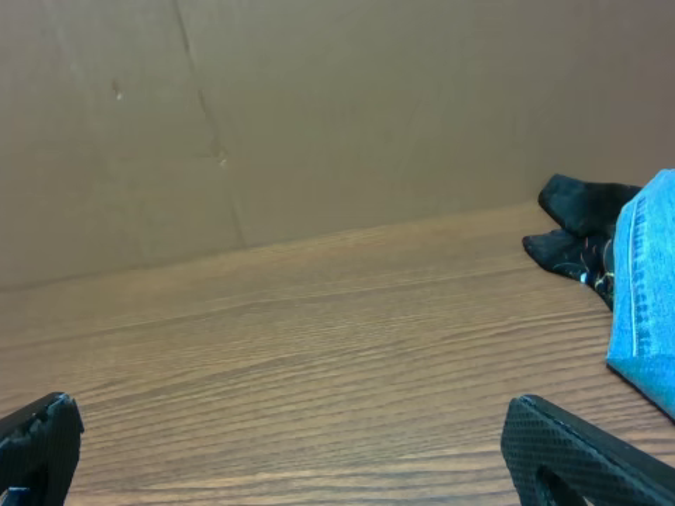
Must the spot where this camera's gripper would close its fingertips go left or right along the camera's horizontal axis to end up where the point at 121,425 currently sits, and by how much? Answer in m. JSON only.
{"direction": "left", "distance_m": 0.168}

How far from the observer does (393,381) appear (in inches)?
14.38

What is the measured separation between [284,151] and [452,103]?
215 millimetres

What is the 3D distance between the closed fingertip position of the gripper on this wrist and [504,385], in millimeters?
292

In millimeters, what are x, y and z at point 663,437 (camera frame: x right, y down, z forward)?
(194, 111, 294)

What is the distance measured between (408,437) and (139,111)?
0.479m

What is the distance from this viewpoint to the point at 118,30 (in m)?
0.500

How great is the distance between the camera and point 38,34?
0.493 meters

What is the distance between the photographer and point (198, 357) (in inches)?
16.83

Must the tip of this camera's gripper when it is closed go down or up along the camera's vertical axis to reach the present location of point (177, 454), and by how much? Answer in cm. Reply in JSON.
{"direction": "down", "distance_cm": 11.4}

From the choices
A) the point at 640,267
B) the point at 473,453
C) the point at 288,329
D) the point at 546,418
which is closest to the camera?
the point at 546,418

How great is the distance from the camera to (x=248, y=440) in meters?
0.330

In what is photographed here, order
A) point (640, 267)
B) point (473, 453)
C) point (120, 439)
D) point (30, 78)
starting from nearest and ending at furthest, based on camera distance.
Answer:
point (473, 453) → point (120, 439) → point (640, 267) → point (30, 78)

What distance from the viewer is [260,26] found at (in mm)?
515

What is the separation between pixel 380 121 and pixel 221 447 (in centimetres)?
41.9

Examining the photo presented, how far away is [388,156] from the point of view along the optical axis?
1.966 ft

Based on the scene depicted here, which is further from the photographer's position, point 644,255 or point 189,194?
point 189,194

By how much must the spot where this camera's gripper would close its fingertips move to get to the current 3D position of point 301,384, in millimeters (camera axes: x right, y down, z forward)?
(-20, 74, 282)

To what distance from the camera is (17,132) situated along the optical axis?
0.541 m

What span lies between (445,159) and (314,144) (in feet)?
0.560

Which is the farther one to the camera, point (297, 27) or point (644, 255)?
point (297, 27)

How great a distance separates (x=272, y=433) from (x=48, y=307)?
41.7 cm

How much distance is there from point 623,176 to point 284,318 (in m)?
0.493

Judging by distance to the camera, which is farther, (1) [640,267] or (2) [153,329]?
(2) [153,329]

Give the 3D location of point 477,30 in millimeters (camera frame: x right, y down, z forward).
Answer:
(160, -257, 540)

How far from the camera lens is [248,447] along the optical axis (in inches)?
12.78

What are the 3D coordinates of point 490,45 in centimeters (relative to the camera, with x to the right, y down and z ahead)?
(17.7, -24.2, 55.0)
